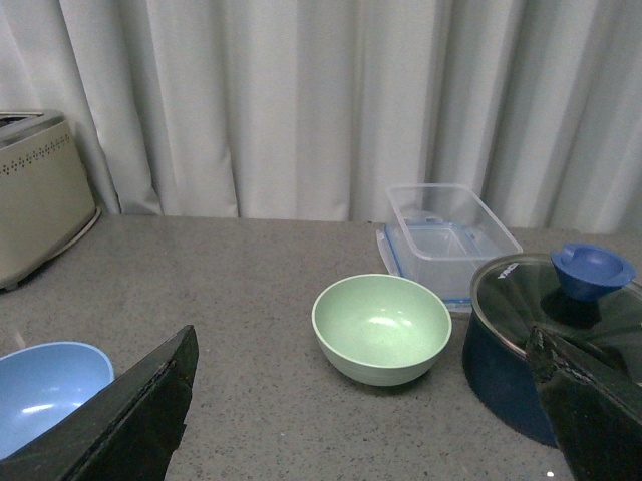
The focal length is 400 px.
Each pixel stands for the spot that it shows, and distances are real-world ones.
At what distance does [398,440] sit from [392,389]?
54 mm

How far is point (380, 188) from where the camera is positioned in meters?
0.674

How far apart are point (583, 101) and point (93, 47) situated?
0.710 m

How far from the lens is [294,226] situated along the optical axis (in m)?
0.682

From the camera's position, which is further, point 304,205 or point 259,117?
point 304,205

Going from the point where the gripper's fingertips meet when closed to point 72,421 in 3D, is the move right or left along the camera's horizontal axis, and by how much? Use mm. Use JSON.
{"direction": "left", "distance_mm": 50}

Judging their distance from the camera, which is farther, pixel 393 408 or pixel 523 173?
pixel 523 173

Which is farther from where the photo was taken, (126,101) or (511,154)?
(511,154)

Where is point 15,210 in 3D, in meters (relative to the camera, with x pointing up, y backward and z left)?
(0.045, -0.519, 0.401)

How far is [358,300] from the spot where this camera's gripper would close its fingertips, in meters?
0.354

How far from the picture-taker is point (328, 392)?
384mm

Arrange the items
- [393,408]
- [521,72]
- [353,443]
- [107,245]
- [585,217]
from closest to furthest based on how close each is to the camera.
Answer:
[353,443], [393,408], [521,72], [107,245], [585,217]

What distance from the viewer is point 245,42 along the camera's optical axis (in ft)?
1.825

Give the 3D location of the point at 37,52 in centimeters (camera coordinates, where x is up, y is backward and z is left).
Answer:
(27.6, -56.5, 40.5)

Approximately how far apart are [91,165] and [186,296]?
324 millimetres

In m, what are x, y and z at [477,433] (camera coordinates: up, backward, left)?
(-0.165, -0.346, -0.137)

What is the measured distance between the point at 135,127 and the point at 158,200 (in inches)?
5.46

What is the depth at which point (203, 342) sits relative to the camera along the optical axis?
0.446 meters

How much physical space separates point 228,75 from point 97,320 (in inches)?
15.07

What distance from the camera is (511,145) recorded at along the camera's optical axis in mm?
649

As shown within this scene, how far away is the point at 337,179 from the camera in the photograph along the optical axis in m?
0.660

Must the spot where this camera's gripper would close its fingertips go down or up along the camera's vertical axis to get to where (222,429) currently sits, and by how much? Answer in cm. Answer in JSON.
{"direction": "down", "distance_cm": 14.0}

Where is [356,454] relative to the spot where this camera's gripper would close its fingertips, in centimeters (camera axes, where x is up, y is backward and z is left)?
(-15.2, -23.0, -2.1)

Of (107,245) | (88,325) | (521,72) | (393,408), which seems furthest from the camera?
(107,245)

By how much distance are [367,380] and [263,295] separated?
20.8 cm

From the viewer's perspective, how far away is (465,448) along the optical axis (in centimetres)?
33.5

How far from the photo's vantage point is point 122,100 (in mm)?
592
